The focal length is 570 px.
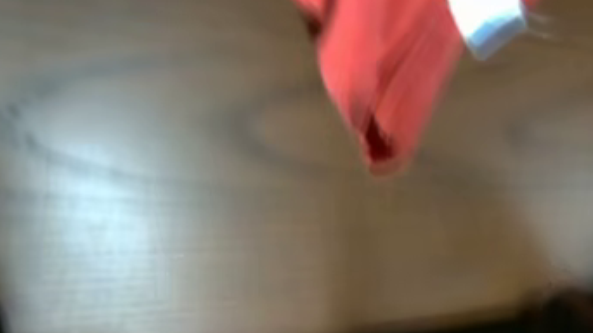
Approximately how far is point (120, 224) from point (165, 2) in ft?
0.393

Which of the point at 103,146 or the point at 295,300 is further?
the point at 295,300

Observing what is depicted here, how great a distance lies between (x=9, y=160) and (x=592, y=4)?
345 mm

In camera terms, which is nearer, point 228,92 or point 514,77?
point 228,92

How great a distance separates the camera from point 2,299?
0.290m

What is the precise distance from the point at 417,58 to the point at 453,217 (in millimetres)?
151

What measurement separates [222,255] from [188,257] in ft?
0.067

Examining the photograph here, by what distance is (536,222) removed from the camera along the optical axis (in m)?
0.426

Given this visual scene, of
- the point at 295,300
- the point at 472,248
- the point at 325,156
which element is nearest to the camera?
the point at 325,156

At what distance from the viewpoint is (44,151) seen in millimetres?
262

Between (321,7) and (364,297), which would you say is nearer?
(321,7)

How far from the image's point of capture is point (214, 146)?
0.296m

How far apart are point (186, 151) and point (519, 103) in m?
0.215

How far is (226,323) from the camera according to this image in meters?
0.357

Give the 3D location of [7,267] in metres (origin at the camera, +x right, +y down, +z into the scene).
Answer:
(-0.147, 0.052, 0.284)

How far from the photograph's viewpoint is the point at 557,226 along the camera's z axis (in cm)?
43.7

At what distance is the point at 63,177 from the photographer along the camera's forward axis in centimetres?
27.2

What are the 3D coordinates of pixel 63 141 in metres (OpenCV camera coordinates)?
(-0.112, -0.012, 0.264)

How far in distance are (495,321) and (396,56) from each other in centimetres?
28.0

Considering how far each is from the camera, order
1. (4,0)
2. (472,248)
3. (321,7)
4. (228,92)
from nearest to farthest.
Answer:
(4,0), (321,7), (228,92), (472,248)

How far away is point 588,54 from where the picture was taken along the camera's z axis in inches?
14.48

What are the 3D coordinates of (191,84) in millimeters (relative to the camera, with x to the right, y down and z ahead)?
(-52, -41, 275)

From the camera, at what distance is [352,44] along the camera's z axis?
263mm
